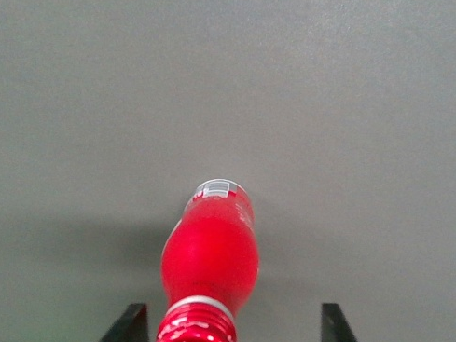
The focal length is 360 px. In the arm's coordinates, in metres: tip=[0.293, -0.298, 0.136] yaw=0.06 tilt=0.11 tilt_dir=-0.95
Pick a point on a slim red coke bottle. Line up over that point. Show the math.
Slim red coke bottle: pixel (212, 257)
Where the gripper would land: (229, 314)
Offset right in the image: about -0.006 m
Offset up in the image: about 0.025 m
Image right, in the arm's axes = (cos(yaw), sin(yaw)) = (cos(0.06), sin(0.06)) = (0.998, 0.060)
Image up, in the arm's axes = (-sin(yaw), cos(yaw)) = (-0.060, 0.998)
Move = offset right * image right + offset up * image up = -0.006 * (0.998, 0.060) + 0.025 * (-0.060, 0.998) = (-0.007, 0.025) m
Target = tip + move = (0.293, -0.298) + (-0.007, 0.025) = (0.286, -0.273) m
Distance to move = sqrt((-0.007)^2 + 0.025^2) = 0.026 m
Already lined up (within 0.02 m)? 0.026 >= 0.02, so no
